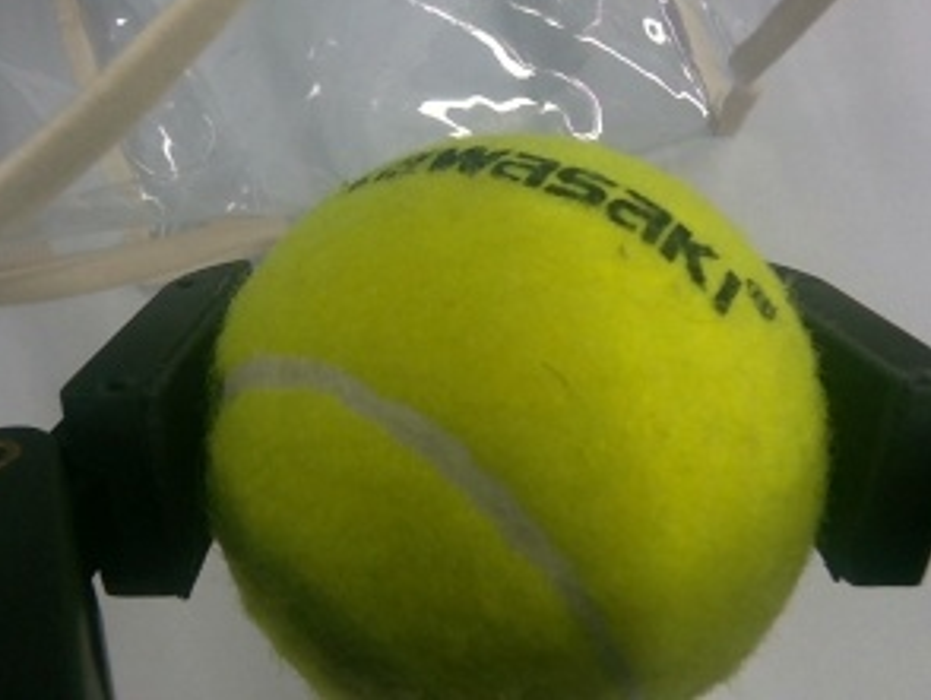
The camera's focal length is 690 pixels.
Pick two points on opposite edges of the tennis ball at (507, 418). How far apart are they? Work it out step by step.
Actual size ≈ 6.4 cm
Opposite edges: (216, 418), (821, 418)
Size in pixels = 821 - 216 = 605 px
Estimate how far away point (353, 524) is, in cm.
6.5
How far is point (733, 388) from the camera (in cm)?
6.5
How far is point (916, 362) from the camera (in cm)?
7.5
